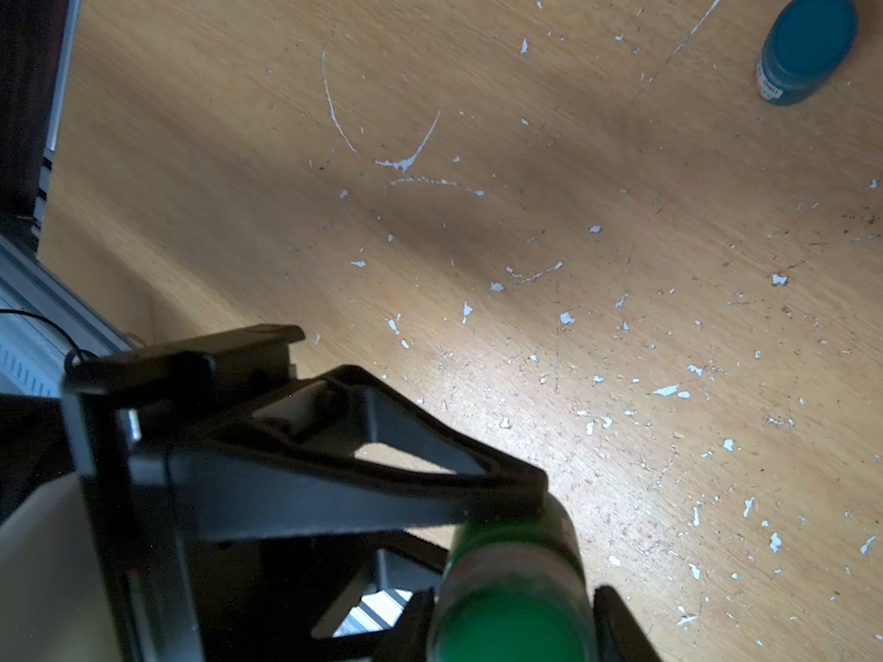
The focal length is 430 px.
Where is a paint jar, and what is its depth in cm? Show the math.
Location: (808, 43)
Edges: (772, 27), (837, 66)
Span in pixels = √((837 − 772)² + (66 − 27)²) = 76 px
Actual span ≈ 3.2 cm
Depth = focal length × actual span / span in pixels = 430 × 3.2 / 76 = 18.1 cm
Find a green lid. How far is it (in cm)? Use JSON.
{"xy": [513, 652], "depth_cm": 7.7}
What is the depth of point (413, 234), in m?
0.292
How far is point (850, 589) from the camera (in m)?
0.247
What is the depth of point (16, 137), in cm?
42.0
